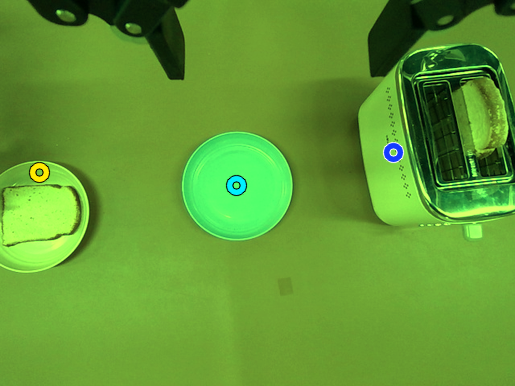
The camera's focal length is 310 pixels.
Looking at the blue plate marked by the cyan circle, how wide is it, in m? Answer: 0.201 m
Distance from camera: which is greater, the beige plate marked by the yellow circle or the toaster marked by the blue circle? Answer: The beige plate
